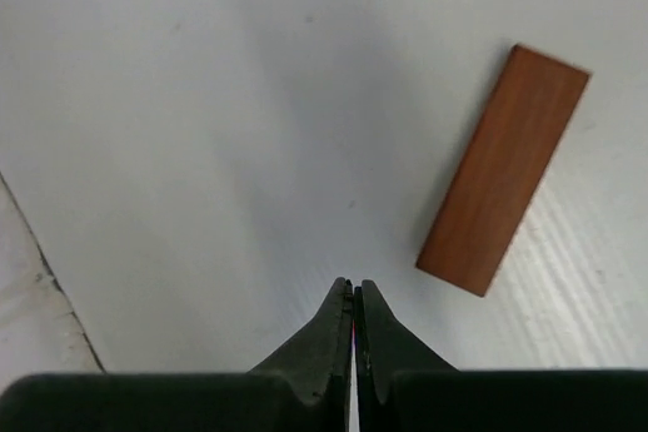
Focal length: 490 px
| the dark brown notched block width estimate | 2.9cm. |
| the dark brown notched block measured length | 9.1cm. |
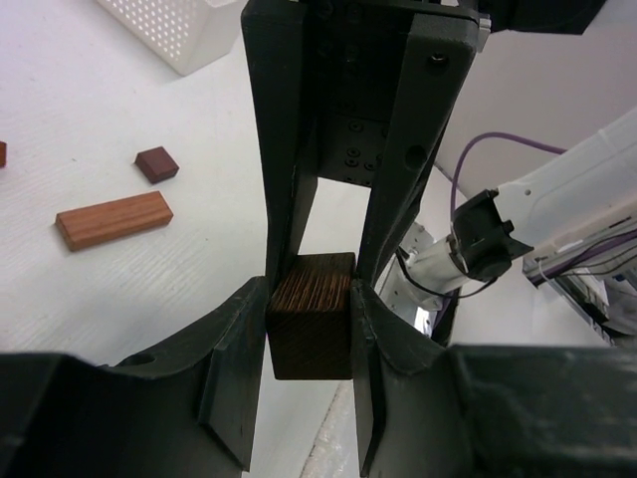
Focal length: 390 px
| the small reddish-brown block at (155,163) width estimate | 3.1cm. |
